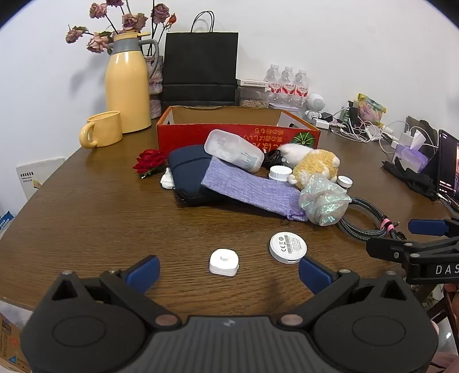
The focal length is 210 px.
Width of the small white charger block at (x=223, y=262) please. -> around 1.1in
